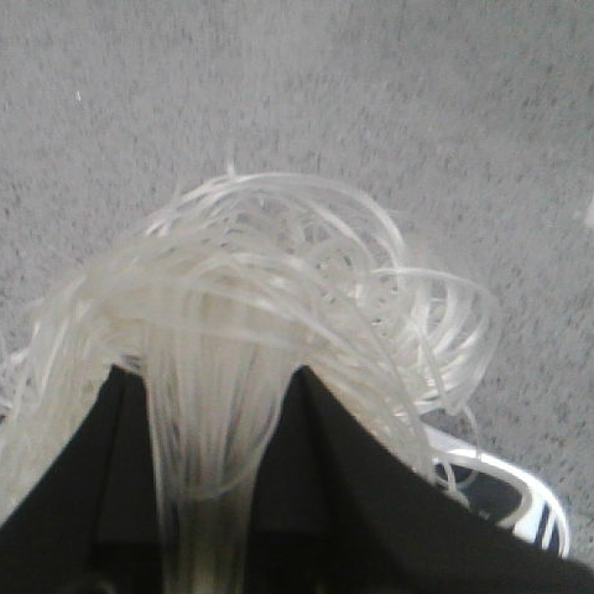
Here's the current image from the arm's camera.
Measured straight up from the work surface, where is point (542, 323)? 0.000 metres
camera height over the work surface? 0.255 metres
